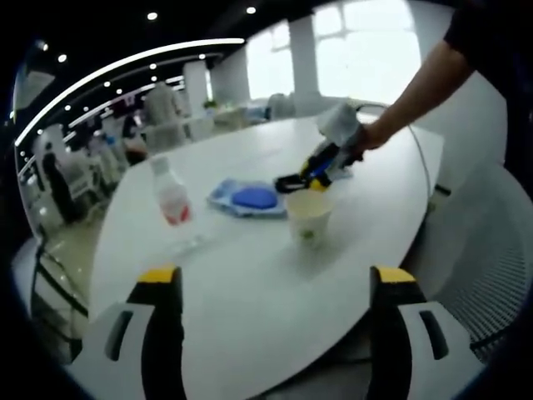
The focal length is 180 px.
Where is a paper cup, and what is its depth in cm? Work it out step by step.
Position in the image: (310, 207)
Edge pixels: (298, 242), (312, 190)
Size in the image = sqrt((312 - 298)**2 + (242 - 190)**2) = 54 px
Actual size ~ 8.8 cm
Distance from the camera = focal length * actual size / size in the image = 180 * 8.8 / 54 = 29.3 cm
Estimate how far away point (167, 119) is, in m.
2.04
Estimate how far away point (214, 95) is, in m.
5.37
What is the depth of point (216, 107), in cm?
316.5
